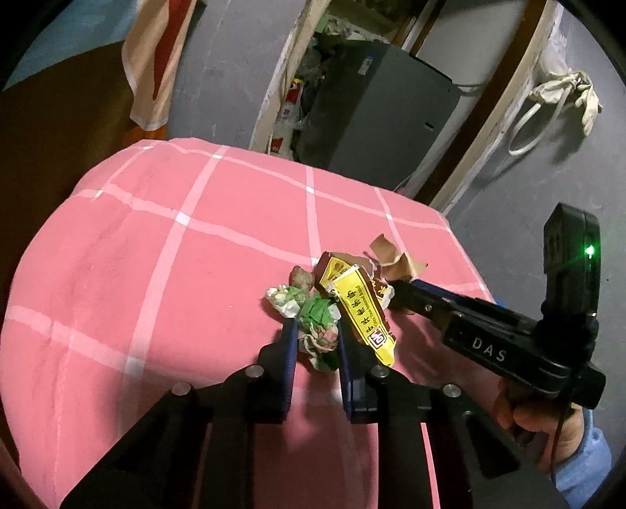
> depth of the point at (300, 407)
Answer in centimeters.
I'd estimate 10.6 centimeters.
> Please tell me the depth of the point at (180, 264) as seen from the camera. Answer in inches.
The camera is 5.1 inches from the point at (180, 264).
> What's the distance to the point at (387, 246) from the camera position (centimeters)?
The point at (387, 246) sits about 20.6 centimeters away.
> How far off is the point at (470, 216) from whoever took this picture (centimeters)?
About 83.1 centimeters from the camera.
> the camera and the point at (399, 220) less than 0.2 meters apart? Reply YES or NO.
NO
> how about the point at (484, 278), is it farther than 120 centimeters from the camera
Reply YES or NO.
NO
